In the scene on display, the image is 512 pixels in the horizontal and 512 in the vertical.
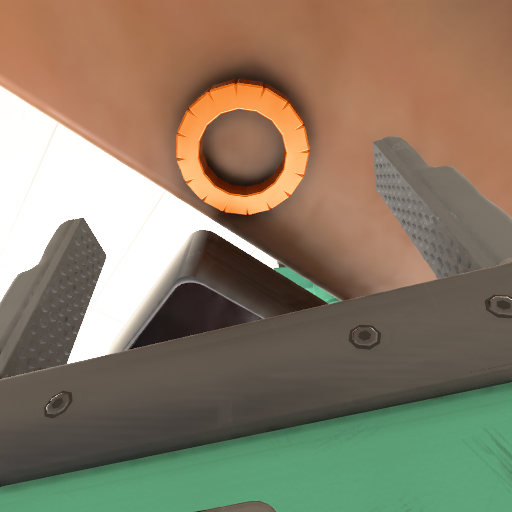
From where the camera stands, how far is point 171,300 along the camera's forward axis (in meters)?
0.247

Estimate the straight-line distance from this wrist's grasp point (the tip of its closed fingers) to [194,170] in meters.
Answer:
0.050

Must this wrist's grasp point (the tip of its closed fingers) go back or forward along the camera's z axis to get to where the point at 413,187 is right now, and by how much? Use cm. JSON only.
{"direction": "back", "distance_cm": 4.0}

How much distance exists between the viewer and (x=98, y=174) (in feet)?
3.385

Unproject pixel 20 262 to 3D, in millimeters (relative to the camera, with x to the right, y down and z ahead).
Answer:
(-715, 20, 1190)

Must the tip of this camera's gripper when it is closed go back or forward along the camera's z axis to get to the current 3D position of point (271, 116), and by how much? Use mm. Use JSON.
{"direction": "forward", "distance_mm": 26}

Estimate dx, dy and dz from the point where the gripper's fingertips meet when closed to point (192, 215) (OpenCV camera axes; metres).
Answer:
(-0.167, -0.092, 0.939)

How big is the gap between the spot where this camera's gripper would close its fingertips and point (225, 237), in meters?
0.978

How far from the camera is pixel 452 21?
0.166 m

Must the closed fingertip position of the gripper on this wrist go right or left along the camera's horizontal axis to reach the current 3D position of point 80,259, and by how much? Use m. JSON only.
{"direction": "left", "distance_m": 0.053}

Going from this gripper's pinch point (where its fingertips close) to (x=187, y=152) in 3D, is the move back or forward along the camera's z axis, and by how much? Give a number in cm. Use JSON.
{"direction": "forward", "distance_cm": 3.6}

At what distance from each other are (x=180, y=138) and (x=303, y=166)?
60 mm

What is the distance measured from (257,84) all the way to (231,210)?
0.062 meters

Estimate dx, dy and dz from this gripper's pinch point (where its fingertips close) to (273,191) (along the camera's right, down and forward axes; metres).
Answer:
(0.019, -0.012, 0.045)

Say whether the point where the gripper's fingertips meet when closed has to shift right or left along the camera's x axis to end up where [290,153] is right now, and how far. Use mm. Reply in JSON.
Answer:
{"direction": "right", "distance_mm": 26}

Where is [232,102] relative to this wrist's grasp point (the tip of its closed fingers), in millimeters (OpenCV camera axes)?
(-1, -48, 23)

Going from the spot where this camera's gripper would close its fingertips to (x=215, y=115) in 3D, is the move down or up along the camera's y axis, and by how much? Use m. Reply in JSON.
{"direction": "up", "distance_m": 0.043}

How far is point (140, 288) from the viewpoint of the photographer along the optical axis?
1.232 m

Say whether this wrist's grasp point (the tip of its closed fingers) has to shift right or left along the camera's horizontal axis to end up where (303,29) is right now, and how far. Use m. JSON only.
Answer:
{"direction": "right", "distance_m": 0.030}
